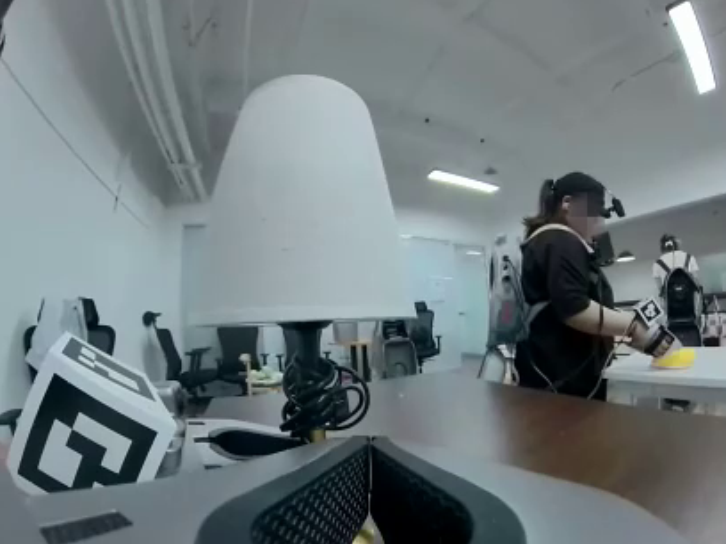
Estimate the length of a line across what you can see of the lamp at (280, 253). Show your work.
True span: about 11.1 cm
Edge pixels: (206, 244), (401, 268)
Span in the image = sqrt((401 - 206)^2 + (268 - 244)^2) = 196 px
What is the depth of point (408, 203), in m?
4.307
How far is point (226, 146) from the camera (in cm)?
314.8
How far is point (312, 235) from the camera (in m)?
0.127
